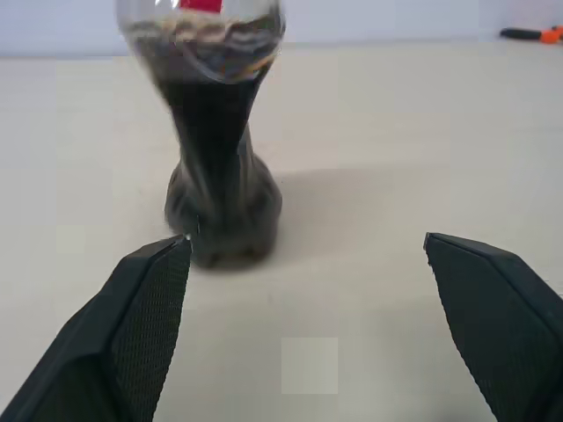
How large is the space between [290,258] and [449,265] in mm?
87

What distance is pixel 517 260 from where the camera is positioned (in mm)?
75

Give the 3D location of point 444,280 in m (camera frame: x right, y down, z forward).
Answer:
(0.044, 0.018, 0.093)

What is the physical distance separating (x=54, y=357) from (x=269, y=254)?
0.378 feet

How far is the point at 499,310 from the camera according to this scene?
7.0 centimetres

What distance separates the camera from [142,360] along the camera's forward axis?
2.63 inches

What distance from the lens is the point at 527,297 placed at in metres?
0.064

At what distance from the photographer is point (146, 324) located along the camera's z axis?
69 millimetres

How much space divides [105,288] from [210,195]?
67 mm

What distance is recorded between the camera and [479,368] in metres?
0.076

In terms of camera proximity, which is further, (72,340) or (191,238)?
(191,238)

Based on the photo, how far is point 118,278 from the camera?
7.0 centimetres

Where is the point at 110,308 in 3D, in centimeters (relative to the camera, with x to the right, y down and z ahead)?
(-3.1, 1.7, 6.2)

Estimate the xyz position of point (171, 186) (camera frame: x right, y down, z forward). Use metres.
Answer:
(-0.047, -0.011, 0.150)

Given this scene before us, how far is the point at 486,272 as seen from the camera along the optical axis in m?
0.075

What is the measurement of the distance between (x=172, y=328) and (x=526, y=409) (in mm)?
75

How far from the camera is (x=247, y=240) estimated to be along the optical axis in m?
0.153

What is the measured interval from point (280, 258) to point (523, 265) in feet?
0.354

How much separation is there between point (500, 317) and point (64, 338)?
0.267 ft
